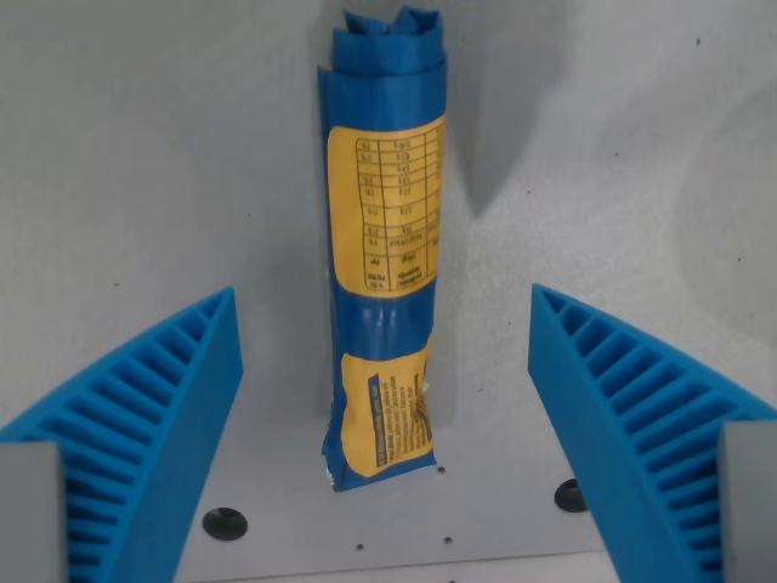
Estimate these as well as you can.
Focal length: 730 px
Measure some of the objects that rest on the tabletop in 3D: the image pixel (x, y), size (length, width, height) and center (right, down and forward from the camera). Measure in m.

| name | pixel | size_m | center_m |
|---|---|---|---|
| blue plastic package | [383, 95] | [0.148, 0.034, 0.036] | [-0.001, -0.004, 0.221] |

